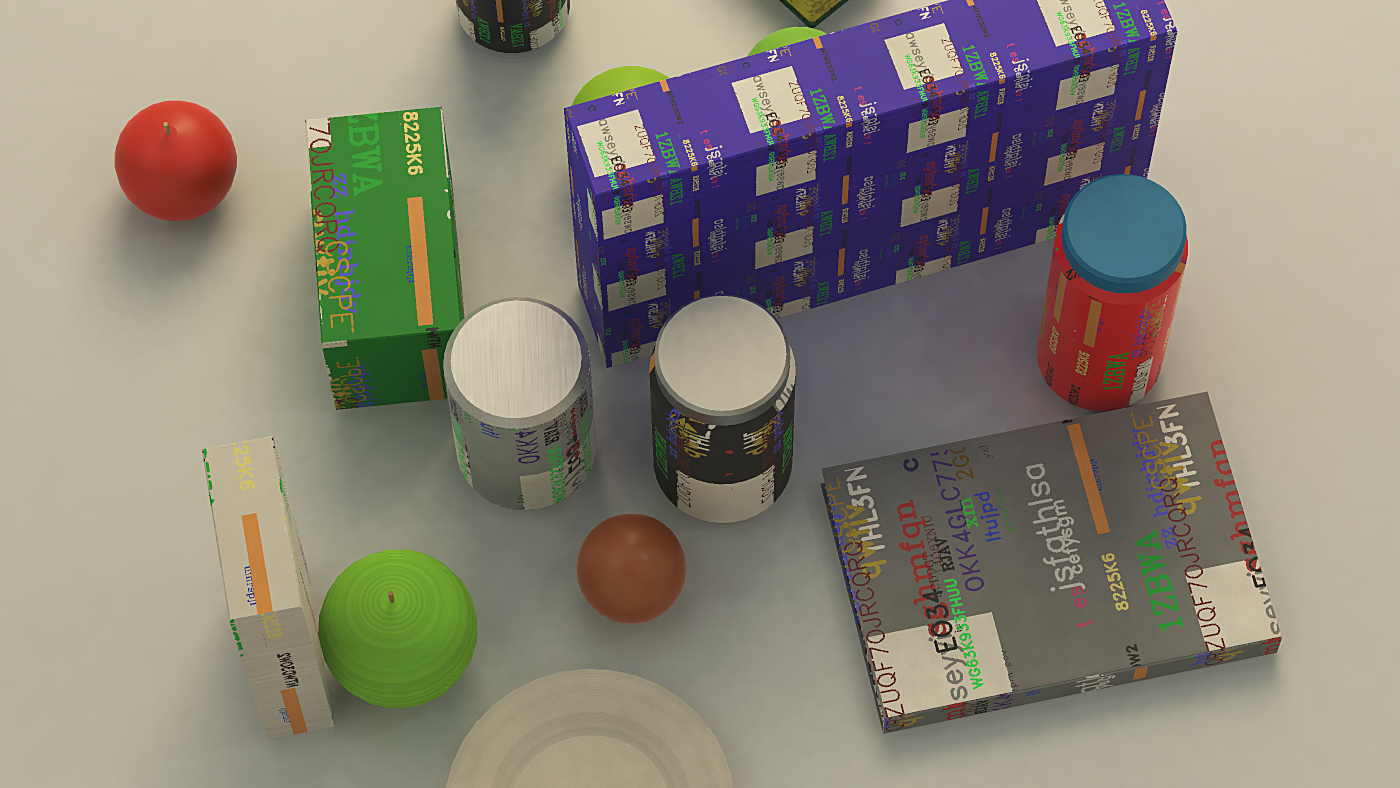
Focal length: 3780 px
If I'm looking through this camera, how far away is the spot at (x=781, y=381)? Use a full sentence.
The depth of the spot at (x=781, y=381) is 187 cm.
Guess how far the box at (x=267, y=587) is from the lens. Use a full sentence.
The scene depth at the box at (x=267, y=587) is 179 cm.
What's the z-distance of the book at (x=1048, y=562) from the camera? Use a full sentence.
In this image, the depth of the book at (x=1048, y=562) is roughly 195 cm.
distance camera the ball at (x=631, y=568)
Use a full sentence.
The distance from the camera to the ball at (x=631, y=568) is 191 cm.
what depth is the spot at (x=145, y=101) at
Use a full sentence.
The scene depth at the spot at (x=145, y=101) is 210 cm.
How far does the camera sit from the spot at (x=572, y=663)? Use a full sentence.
Measured from the camera, the spot at (x=572, y=663) is 195 cm away.
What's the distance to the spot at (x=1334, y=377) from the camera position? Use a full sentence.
The spot at (x=1334, y=377) appears at a camera distance of 202 cm.
